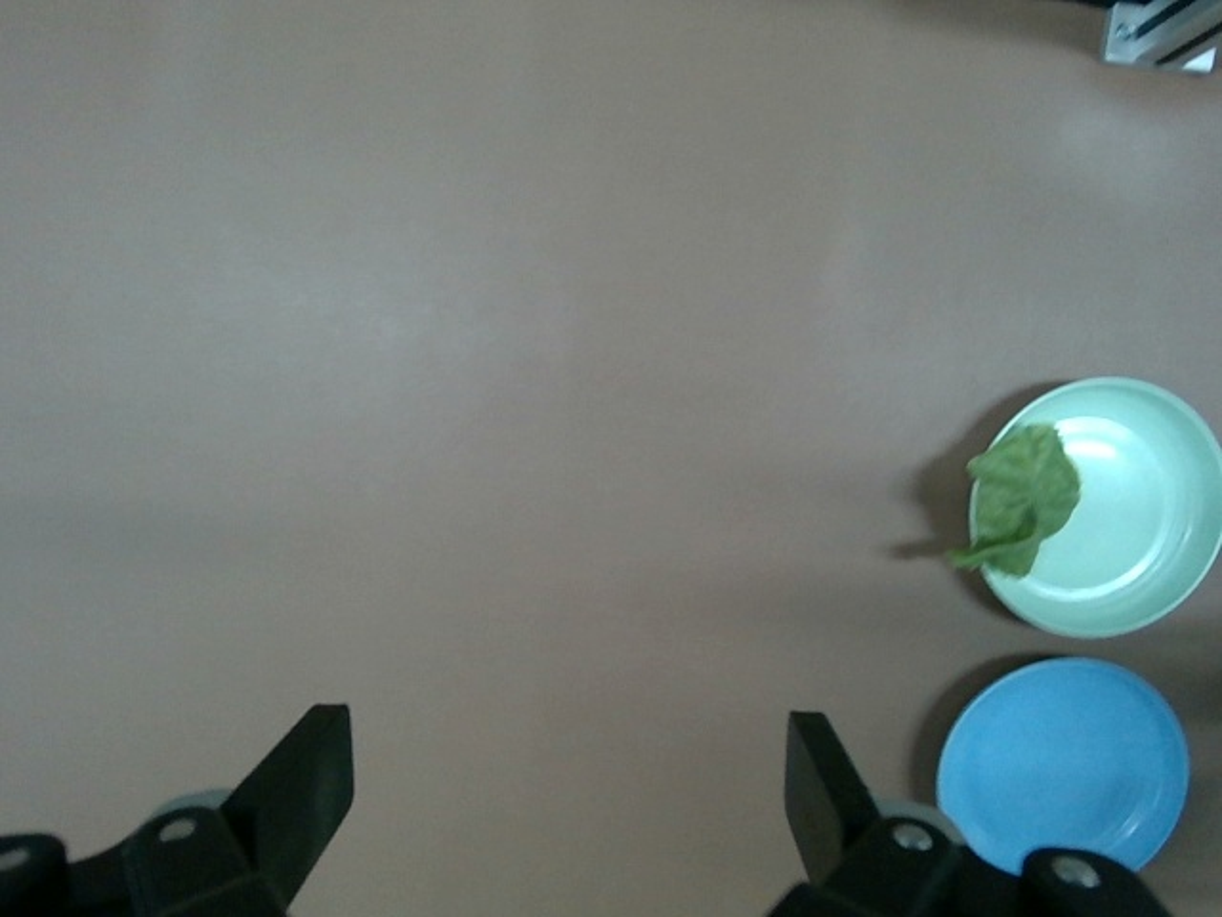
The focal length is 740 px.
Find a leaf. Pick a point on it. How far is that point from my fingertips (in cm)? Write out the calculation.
Where the fingertips would meet: at (570, 746), depth ≈ 16.4 cm
Leaf: at (1028, 488), depth ≈ 55.0 cm
Ahead = object depth - fingertip depth = 55.0 - 16.4 = 38.6 cm
Right of the fingertips ≈ 31.8 cm
Down from the fingertips ≈ -4.6 cm
Total distance = √(ahead² + right² + down²) = √(38.6² + 31.8² + (-4.6)²) = 50.2 cm
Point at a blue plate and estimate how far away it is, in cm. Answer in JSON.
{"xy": [1066, 755], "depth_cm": 59.5}
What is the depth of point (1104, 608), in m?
0.578
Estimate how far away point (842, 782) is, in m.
0.121
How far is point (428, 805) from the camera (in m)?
0.600
